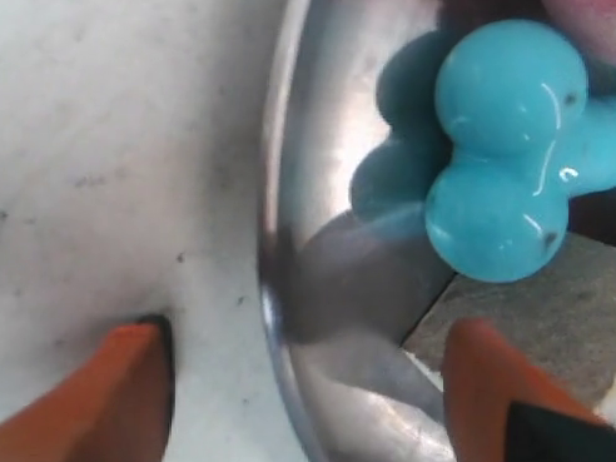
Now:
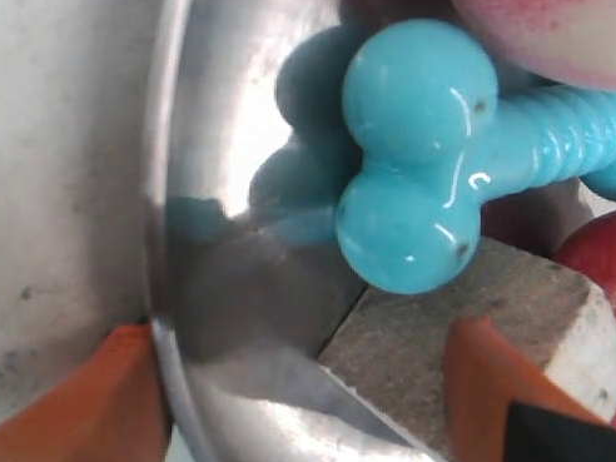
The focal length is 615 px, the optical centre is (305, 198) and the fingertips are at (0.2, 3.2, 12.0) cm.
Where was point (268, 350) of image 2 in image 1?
[357, 336]
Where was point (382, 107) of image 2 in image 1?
[473, 101]
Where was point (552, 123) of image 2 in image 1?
out of view
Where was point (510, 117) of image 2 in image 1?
[600, 114]
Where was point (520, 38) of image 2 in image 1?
[611, 34]
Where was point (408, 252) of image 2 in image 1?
[495, 240]
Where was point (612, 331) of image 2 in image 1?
out of view
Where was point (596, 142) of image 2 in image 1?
out of view
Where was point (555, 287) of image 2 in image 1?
out of view
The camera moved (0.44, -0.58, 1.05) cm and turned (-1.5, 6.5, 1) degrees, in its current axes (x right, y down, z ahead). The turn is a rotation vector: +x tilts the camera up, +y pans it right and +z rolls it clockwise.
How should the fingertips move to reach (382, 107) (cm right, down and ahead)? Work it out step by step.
Same point in image 1: (473, 101)
Lens distortion: small
Corrected for the turn = (473, 101) rotated by (1.5, -6.5, -1) degrees = (399, 85)
Disparity in y = 85 − 107 = -22 px
Pixels from centre = 85 − 198 = -113 px
Depth = (focal length × move down − pixels from centre × move ahead) ÷ disparity = (615 × (-0.58) − (-113) × 1.05) ÷ (-22) = (-356.7 − (-118.65)) ÷ (-22) = -238.05 ÷ (-22) = 10.8 cm
Right of the camera = (x − centre x) × depth ÷ focal length = (382 − 305) × 10.8 ÷ 615 = 1.4 cm
Down from the camera = (y − centre y) × depth ÷ focal length = (107 − 198) × 10.8 ÷ 615 = -1.6 cm
From the fingertips = (right, down, depth) − fingertips = (1.4, -1.6, 10.8) − (0.2, 3.2, 12.0) = (1.2, -4.8, -1.2) cm
Between the fingers? no
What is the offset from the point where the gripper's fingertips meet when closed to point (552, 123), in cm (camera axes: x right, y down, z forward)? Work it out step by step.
Same point in image 1: out of view, so can't triangulate
Depth ≈ 13.4 cm
Right of the camera = (x − centre x) × depth ÷ focal length = (552 − 305) × 13.4 ÷ 615 = 5.4 cm
Down from the camera = (y − centre y) × depth ÷ focal length = (123 − 198) × 13.4 ÷ 615 = -1.6 cm
From the fingertips = (right, down, depth) − fingertips = (5.4, -1.6, 13.4) − (0.2, 3.2, 12.0) = (5.2, -4.8, 1.4) cm
Between the fingers? no
